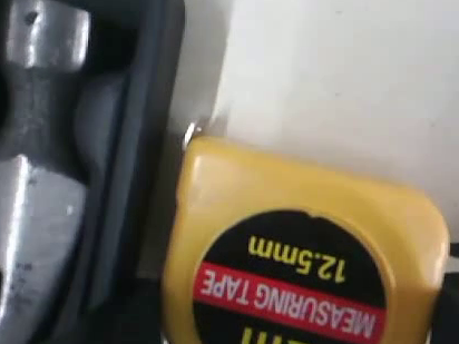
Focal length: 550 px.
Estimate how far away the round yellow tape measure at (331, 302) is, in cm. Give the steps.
True span ≈ 5.5 cm
Edges: (166, 260), (428, 328)
Span in pixels = √((428 − 166)² + (328 − 260)²) = 271 px
Depth = focal length × true span / span in pixels = 550 × 5.5 / 271 = 11.2 cm
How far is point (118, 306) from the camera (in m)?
0.10
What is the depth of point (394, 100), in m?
0.13
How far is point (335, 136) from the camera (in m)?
0.13
